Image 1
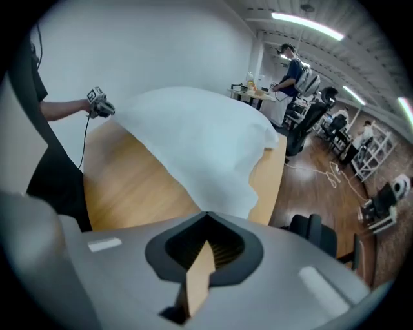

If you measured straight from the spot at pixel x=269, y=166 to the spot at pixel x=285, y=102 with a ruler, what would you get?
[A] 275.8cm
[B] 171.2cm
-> B
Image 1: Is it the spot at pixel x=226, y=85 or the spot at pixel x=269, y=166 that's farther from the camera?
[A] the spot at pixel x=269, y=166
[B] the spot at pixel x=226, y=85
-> B
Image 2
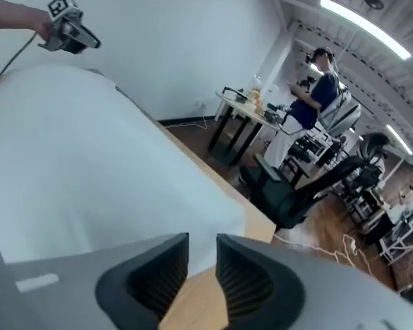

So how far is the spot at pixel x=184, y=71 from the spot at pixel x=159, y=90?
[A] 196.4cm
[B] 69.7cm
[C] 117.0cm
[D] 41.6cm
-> D
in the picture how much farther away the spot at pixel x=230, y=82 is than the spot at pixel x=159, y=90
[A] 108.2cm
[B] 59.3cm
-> A
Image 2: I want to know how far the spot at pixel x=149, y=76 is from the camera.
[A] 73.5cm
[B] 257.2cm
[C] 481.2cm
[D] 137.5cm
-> D
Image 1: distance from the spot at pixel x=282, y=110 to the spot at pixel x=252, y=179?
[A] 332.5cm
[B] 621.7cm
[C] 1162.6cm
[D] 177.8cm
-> D
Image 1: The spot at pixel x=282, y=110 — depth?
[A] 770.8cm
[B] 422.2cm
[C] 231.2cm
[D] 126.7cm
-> D
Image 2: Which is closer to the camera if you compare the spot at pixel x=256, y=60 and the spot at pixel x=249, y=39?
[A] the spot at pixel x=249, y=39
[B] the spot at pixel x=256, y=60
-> A
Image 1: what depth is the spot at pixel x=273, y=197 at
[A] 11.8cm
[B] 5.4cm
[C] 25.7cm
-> C
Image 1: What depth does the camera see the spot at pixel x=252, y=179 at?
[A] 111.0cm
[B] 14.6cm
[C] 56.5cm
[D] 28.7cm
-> D
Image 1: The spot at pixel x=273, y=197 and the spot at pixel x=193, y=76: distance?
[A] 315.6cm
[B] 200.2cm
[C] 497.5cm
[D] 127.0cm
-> B
